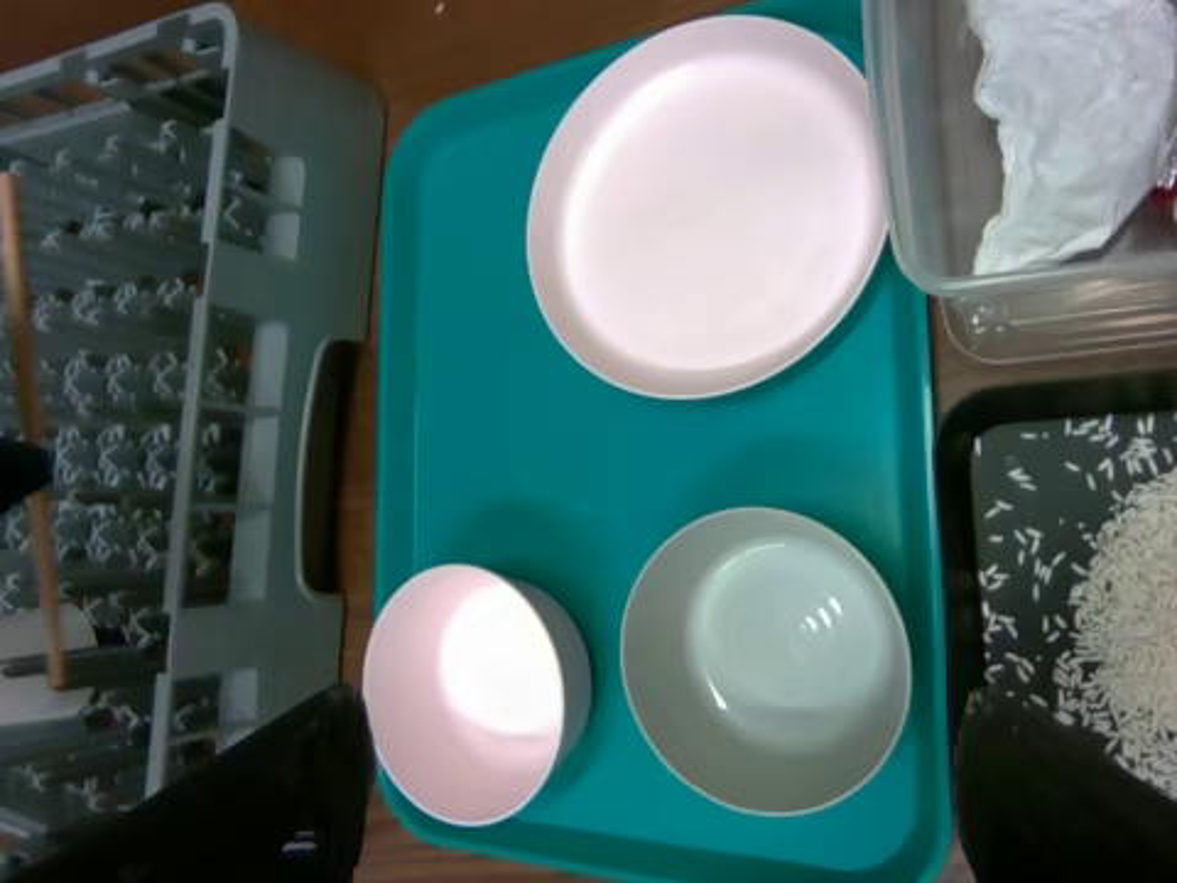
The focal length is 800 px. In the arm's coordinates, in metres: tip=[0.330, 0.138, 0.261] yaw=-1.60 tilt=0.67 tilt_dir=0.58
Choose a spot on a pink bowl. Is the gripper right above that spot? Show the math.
Pink bowl: pixel (479, 665)
Where the gripper would land: (920, 583)
Offset right in the image: about -0.224 m
Offset up in the image: about -0.051 m
Image right, in the arm's axes = (cos(yaw), sin(yaw)) = (cos(-1.60), sin(-1.60)) = (-0.029, -1.000)
Image up, in the arm's axes = (-sin(yaw), cos(yaw)) = (1.000, -0.029)
Move = offset right * image right + offset up * image up = -0.224 * (-0.029, -1.000) + (-0.051) * (1.000, -0.029) = (-0.045, 0.225) m
Target = tip + move = (0.330, 0.138) + (-0.045, 0.225) = (0.285, 0.363) m
Distance to move = sqrt((-0.045)^2 + 0.225^2) = 0.229 m
Lined up (within 0.02 m)? 0.229 >= 0.02, so no
